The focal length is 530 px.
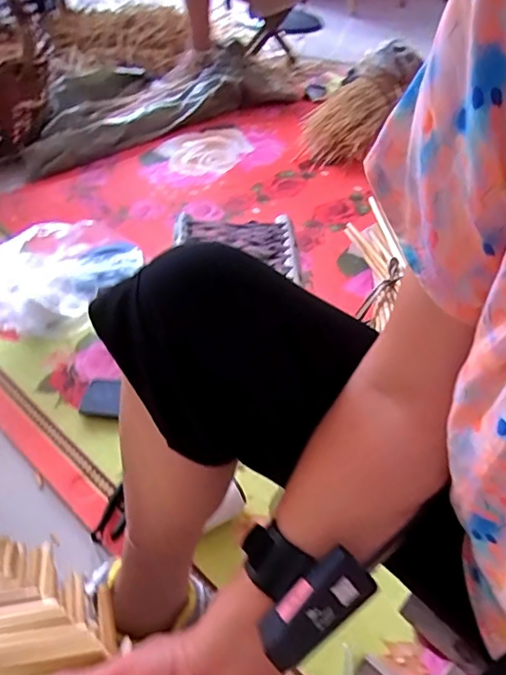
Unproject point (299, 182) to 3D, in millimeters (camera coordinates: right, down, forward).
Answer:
(124, -414, 1423)

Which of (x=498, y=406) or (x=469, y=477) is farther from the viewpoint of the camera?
(x=469, y=477)

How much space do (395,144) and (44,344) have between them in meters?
0.804

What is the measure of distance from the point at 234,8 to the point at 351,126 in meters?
1.231

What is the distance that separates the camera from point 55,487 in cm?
75.7

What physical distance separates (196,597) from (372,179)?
484mm

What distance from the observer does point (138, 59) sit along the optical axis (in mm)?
1819

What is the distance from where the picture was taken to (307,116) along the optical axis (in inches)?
63.32

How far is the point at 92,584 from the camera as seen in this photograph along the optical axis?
579 millimetres

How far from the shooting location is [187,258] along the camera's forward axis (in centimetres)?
39.2

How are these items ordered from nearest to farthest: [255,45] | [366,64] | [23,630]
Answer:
[23,630] < [366,64] < [255,45]

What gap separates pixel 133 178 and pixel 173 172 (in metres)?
0.108

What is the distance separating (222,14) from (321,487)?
247.4 centimetres

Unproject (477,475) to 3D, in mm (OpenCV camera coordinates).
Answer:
(116, 71, 275)

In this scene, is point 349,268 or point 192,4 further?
point 192,4

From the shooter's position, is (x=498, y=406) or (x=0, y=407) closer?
(x=498, y=406)

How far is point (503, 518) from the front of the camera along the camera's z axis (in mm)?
285

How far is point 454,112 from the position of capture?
241 mm

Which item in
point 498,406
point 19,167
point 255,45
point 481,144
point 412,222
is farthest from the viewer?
point 255,45

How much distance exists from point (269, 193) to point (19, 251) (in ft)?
2.159

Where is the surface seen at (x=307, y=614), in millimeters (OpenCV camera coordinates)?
(30, 155, 298)

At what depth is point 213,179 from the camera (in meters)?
1.420

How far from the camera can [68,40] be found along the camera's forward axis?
1.702 meters
